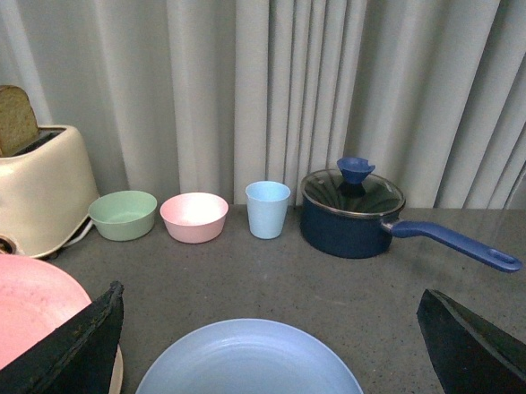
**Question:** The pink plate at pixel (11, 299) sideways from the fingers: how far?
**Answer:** I'd say 25.3 cm to the left.

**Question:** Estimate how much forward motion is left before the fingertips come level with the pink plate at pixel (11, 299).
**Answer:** About 20.7 cm, forward only.

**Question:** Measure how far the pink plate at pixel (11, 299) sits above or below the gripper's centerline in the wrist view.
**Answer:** It's 19.4 cm down.

